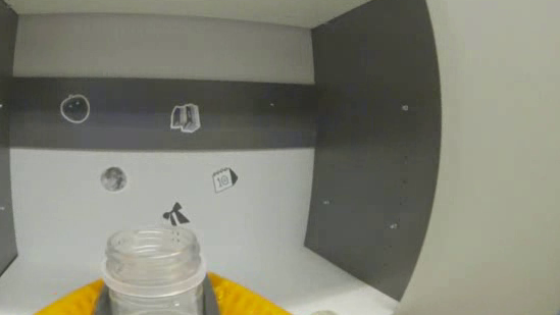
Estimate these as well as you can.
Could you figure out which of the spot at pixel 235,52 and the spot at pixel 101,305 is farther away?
the spot at pixel 235,52
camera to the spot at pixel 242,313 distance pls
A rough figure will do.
~118 millimeters
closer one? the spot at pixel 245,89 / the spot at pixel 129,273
the spot at pixel 129,273
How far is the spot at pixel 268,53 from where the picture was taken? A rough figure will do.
~273 millimeters
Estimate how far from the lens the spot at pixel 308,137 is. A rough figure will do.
~309 millimeters
